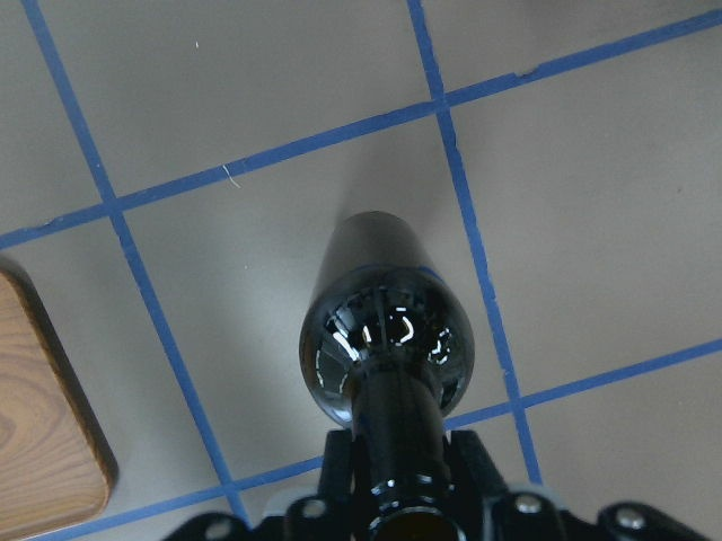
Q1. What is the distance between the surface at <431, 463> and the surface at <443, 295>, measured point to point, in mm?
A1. Going straight from the surface at <431, 463> to the surface at <443, 295> covers 85 millimeters.

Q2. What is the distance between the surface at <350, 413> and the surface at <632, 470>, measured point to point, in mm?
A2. Going straight from the surface at <350, 413> to the surface at <632, 470> covers 350 millimeters.

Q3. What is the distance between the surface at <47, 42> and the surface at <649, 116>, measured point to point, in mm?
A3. Going straight from the surface at <47, 42> to the surface at <649, 116> covers 414 millimeters.

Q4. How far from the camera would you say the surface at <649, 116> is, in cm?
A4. Seen from the camera, the surface at <649, 116> lies at a depth of 36.6 centimeters.

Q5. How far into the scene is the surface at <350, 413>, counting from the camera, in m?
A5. The distance from the camera to the surface at <350, 413> is 0.191 meters.

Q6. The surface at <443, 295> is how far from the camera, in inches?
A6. The estimated depth of the surface at <443, 295> from the camera is 8.0 inches.

